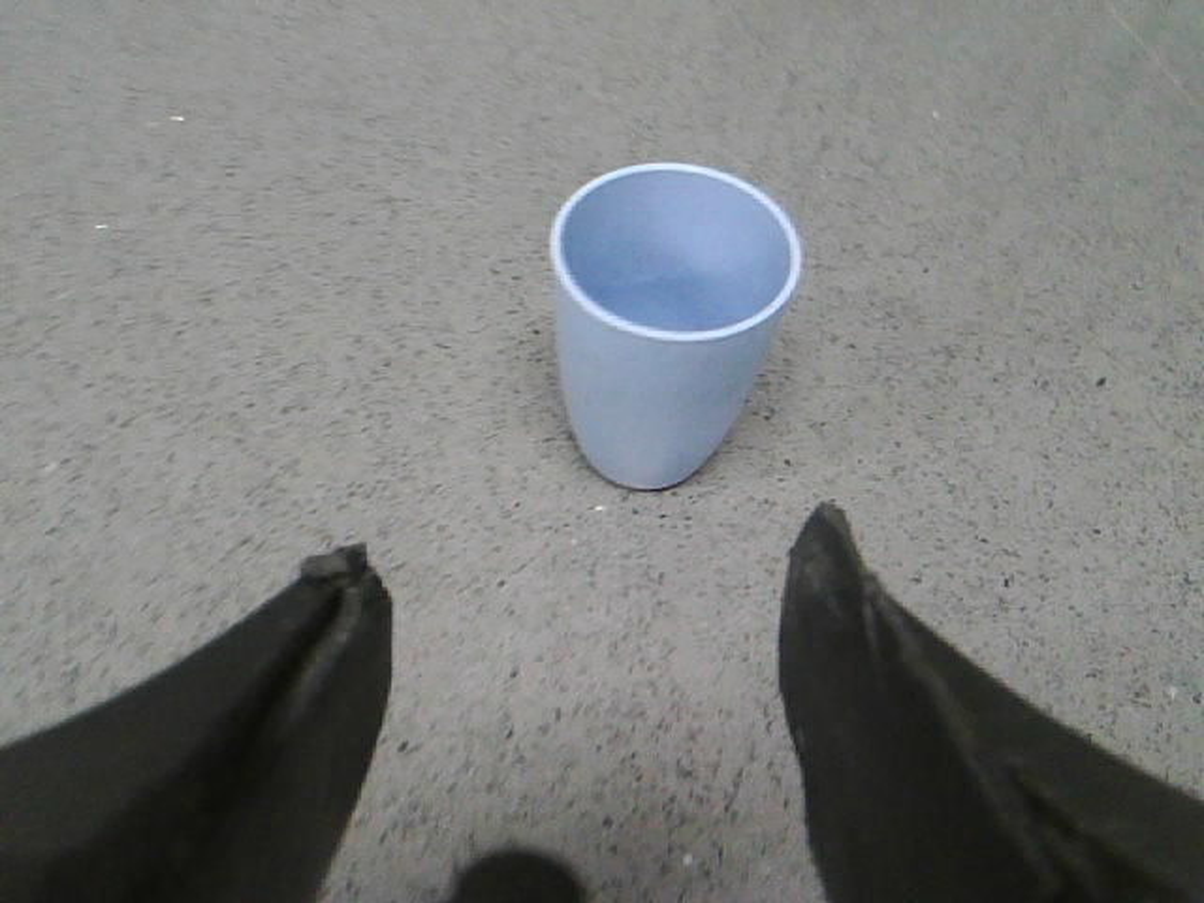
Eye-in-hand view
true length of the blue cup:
11.6 centimetres
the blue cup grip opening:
6.8 centimetres
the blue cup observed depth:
33.4 centimetres
